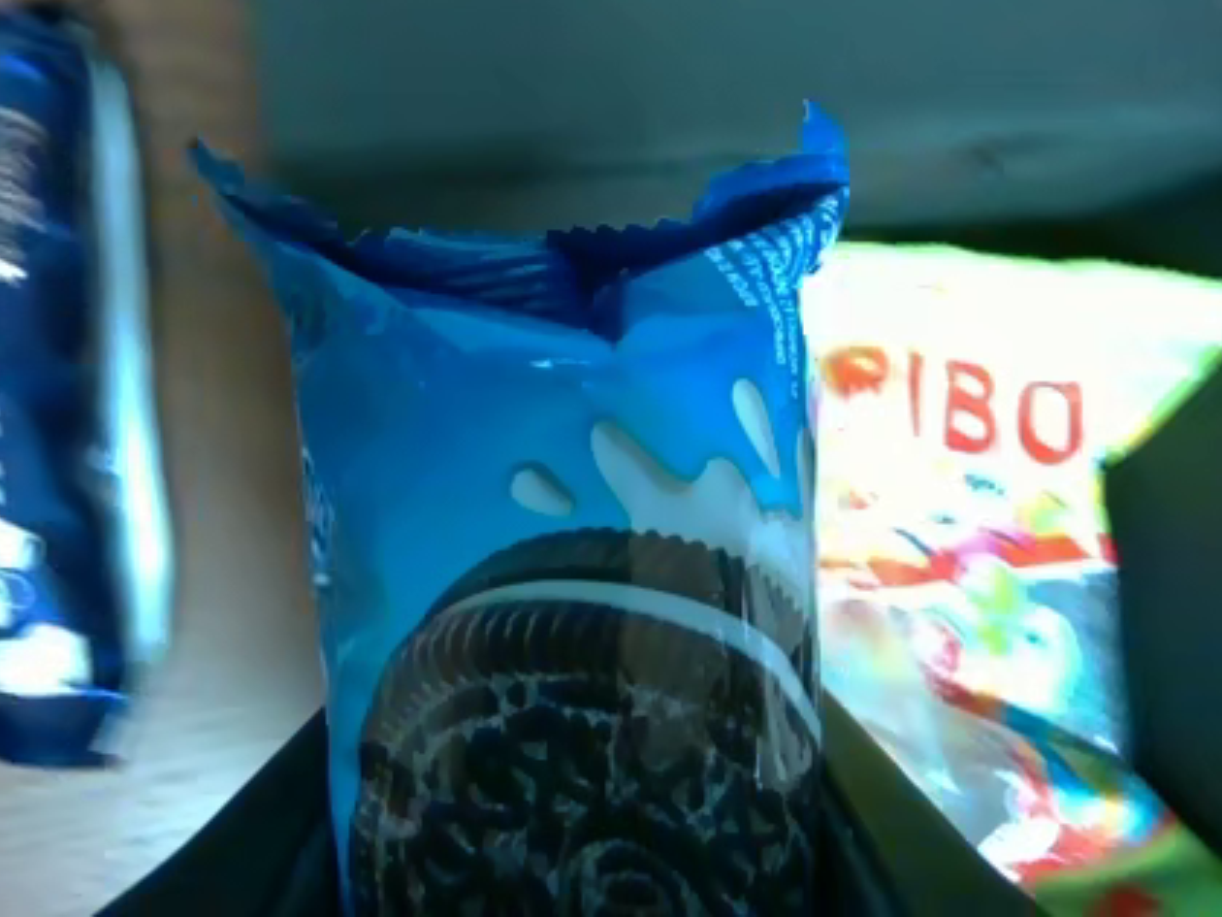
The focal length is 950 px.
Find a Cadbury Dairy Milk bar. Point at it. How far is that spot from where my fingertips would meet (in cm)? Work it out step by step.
Where the fingertips would meet: at (567, 729), depth ~ 9.5 cm
Cadbury Dairy Milk bar: at (50, 464), depth ~ 17.5 cm
Ahead = object depth - fingertip depth = 17.5 - 9.5 = 8.0 cm
Right of the fingertips ~ -9.7 cm
Down from the fingertips ~ -2.1 cm
Straight-line distance = sqrt(ahead**2 + right**2 + down**2) = sqrt(8.0**2 + (-9.7)**2 + (-2.1)**2) = 12.7 cm
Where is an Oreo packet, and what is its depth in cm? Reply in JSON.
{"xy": [554, 376], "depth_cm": 6.2}
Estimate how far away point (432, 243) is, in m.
0.069
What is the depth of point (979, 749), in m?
0.209
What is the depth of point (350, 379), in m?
0.066
